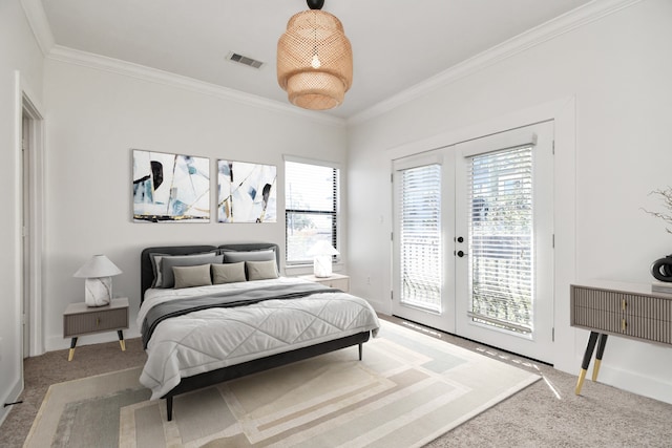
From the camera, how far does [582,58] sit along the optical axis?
2.77 metres

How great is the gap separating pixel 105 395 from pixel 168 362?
0.90m

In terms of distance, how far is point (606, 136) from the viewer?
8.63ft

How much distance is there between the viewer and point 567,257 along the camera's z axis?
2.84m

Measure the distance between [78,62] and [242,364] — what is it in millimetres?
3470

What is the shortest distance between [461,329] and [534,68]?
2695mm

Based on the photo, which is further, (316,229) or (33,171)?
(316,229)

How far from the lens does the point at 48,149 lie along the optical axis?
329 cm

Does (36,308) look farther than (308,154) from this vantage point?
No

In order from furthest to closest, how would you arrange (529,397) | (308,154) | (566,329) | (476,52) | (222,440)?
(308,154)
(476,52)
(566,329)
(529,397)
(222,440)

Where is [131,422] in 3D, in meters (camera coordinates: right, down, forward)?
(-1.27, 1.23, 2.08)

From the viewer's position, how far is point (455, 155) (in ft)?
12.3

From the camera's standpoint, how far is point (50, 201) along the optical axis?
330cm

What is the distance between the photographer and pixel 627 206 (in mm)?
2523

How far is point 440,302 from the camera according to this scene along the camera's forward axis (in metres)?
3.93

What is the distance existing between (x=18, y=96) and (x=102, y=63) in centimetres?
129

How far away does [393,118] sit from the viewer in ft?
15.1

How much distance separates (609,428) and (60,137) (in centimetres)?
506

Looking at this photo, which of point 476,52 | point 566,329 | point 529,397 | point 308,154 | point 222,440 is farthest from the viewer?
point 308,154

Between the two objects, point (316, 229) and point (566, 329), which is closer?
point (566, 329)

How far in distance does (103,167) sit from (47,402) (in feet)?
7.41

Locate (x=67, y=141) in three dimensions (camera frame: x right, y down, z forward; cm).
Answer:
(-271, -84, 338)

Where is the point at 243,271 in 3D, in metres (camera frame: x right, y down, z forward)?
(-1.04, 0.53, 3.74)
